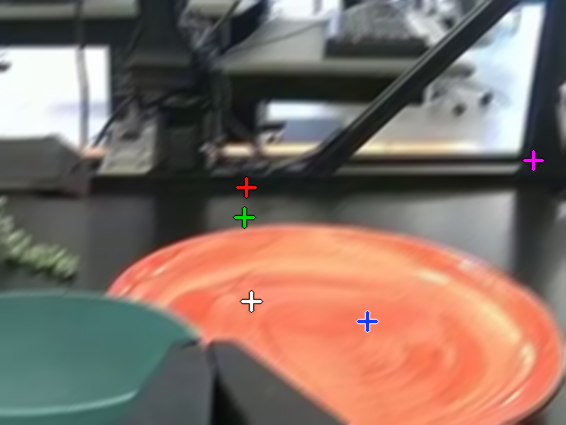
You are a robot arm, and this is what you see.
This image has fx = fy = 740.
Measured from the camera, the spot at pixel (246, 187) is 29.5 inches away.
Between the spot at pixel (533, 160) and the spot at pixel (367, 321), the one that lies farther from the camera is the spot at pixel (533, 160).
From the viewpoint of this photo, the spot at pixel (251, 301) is 19.9 inches away.
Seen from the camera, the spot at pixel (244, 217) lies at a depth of 26.7 inches.
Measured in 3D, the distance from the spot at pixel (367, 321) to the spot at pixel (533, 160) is 15.0 inches.
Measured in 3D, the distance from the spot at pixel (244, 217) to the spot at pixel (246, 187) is 3.0 inches.
